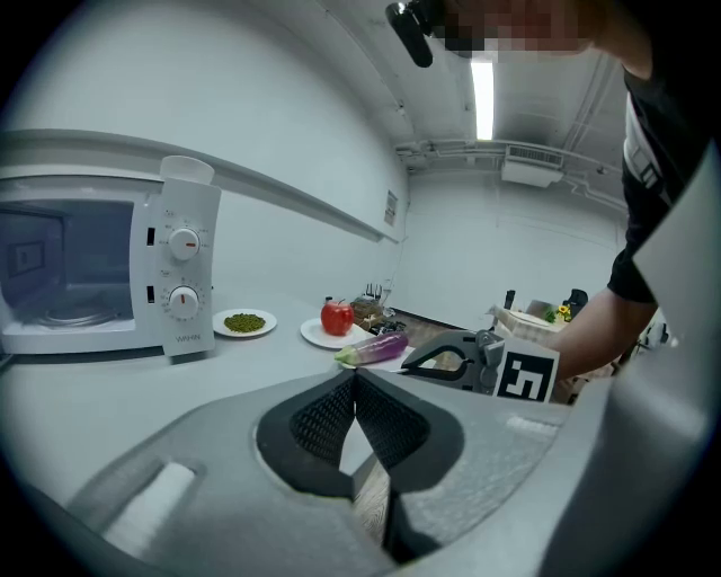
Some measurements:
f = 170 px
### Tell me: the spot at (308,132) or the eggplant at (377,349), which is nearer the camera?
The eggplant at (377,349).

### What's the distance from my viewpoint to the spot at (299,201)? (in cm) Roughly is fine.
151 cm.

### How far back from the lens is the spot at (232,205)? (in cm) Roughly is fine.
104 cm.

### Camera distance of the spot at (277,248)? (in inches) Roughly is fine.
57 in.

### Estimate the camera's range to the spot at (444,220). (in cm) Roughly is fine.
287 cm.

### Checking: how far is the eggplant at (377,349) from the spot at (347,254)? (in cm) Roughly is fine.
211 cm.

